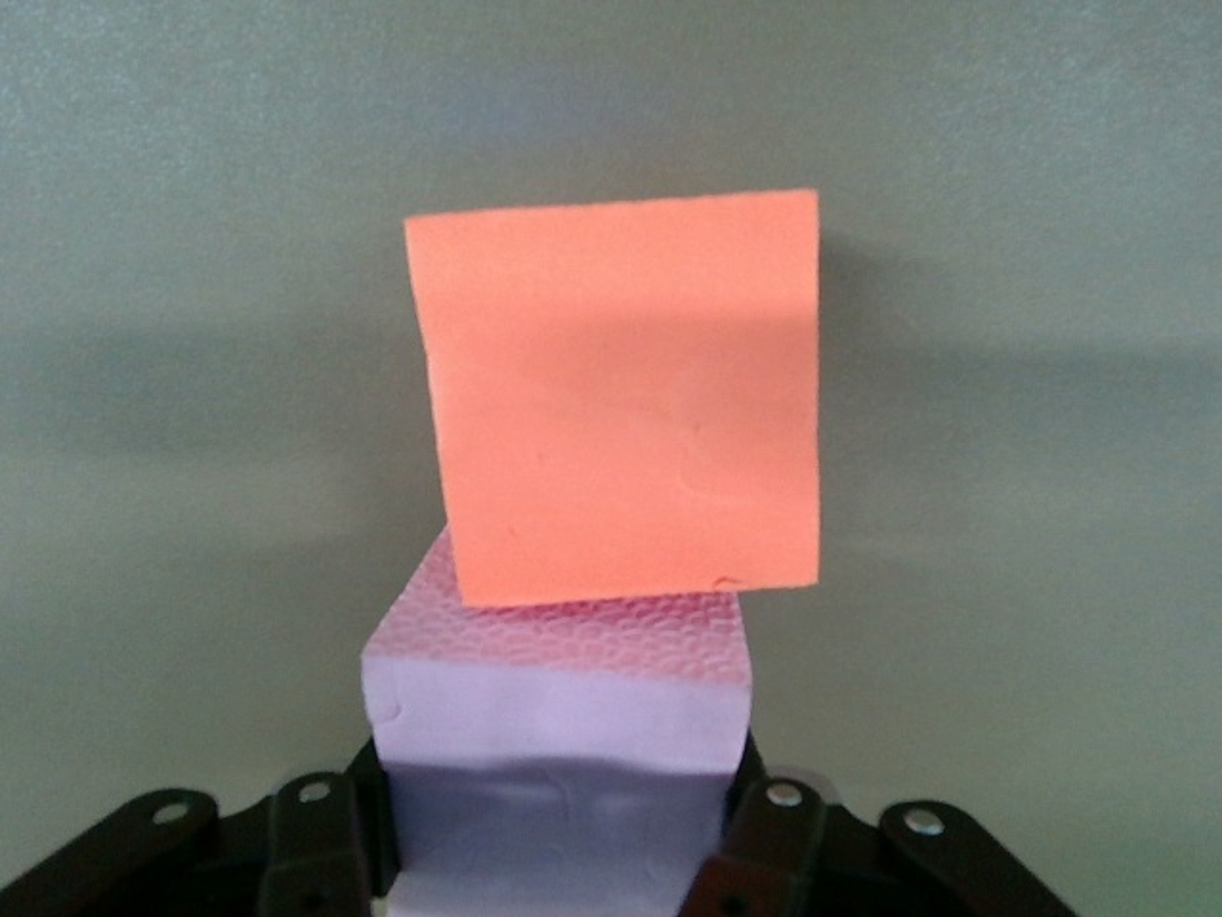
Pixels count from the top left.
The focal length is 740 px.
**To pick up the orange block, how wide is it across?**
0.056 m

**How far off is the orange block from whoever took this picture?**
0.106 m

